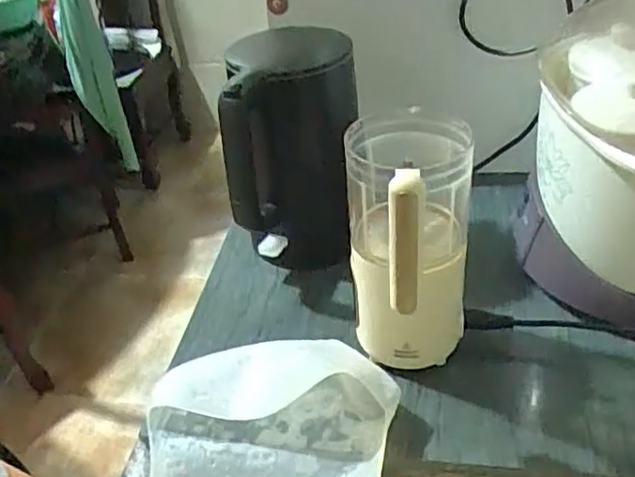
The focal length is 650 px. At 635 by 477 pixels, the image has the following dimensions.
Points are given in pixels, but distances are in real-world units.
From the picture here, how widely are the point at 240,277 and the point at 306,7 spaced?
40.1 cm

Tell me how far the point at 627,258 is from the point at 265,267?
41.3 cm

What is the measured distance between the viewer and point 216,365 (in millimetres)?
615

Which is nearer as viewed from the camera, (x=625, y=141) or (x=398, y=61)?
(x=625, y=141)

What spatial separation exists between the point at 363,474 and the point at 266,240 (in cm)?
29.4

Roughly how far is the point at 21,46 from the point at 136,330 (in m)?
0.989

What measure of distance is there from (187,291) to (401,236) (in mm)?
1658

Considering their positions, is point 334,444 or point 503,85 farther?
point 503,85

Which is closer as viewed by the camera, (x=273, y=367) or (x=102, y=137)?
(x=273, y=367)

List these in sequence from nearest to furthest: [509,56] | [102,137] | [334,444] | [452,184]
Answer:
[452,184], [334,444], [509,56], [102,137]

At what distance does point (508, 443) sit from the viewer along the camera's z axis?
57.2 cm

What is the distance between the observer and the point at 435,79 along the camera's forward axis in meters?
0.974

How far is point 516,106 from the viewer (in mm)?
941

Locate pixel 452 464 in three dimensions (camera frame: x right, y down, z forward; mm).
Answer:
(122, 204, 585)

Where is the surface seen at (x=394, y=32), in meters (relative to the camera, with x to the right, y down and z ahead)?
(0.103, -0.279, 0.875)

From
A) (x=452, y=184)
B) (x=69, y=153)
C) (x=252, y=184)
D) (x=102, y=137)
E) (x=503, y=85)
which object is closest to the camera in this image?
(x=452, y=184)

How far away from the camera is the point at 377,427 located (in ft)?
1.911

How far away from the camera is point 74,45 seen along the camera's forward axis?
6.576ft

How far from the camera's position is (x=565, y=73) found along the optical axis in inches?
26.45

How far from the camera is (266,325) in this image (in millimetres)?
742

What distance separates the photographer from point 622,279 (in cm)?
70.6

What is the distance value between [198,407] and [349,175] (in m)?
0.256

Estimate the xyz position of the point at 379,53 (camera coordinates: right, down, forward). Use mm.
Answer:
(91, -271, 944)
